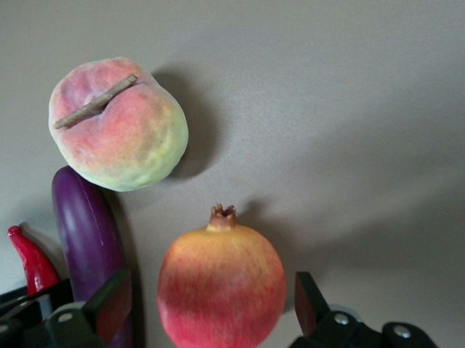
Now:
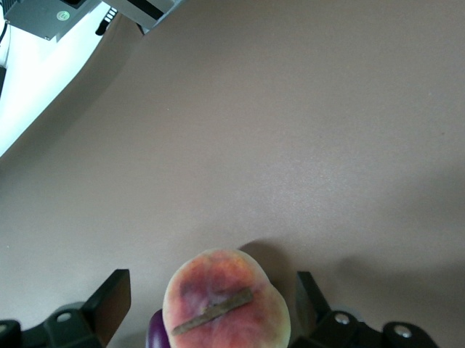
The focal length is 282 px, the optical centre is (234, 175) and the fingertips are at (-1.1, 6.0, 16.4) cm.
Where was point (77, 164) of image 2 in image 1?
out of view
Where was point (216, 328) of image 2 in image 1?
[103, 115]
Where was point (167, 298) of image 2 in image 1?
[49, 103]
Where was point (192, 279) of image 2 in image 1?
[73, 78]
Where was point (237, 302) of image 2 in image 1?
[121, 85]
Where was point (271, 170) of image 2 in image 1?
out of view
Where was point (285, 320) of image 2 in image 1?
[176, 109]
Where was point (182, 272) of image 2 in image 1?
[64, 79]
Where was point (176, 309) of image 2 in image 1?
[58, 108]
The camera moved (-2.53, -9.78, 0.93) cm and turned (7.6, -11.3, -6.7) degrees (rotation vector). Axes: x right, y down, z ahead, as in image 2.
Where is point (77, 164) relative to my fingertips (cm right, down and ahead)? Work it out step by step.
In image 1: out of view, so can't triangulate
Depth by eye ≈ 32.8 cm
Right of the camera ≈ -18.4 cm
Down from the camera ≈ -1.2 cm
Offset = (right, down, depth) - fingertips = (-18.4, -1.2, 32.8) - (-1.1, 6.0, 16.4) = (-17.3, -7.2, 16.4) cm
Would the fingertips close on that exact spot? no
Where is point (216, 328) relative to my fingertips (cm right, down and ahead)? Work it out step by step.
In image 1: (103, 115)
Lens distortion: small
Without the rotation = (103, 115) rotated by (-7.6, 11.3, 6.7) degrees = (173, 145)
Disparity in y = 145 - 328 = -183 px
Pixels from centre = 145 - 175 = -30 px
Depth = (focal length * move down - pixels from centre * move ahead) / disparity = (282 * (-9.78) - (-30) * 0.93) / (-183) = (-2757.96 - (-27.9)) / (-183) = -2730.06 / (-183) = 14.9 cm
Right of the camera = (x - centre x) * depth / focal length = (216 - 234) * 14.9 / 282 = -1.0 cm
Down from the camera = (y - centre y) * depth / focal length = (328 - 175) * 14.9 / 282 = 8.1 cm
Offset = (right, down, depth) - fingertips = (-1.0, 8.1, 14.9) - (-1.1, 6.0, 16.4) = (0.1, 2.1, -1.5) cm
Would the fingertips close on that exact spot? no
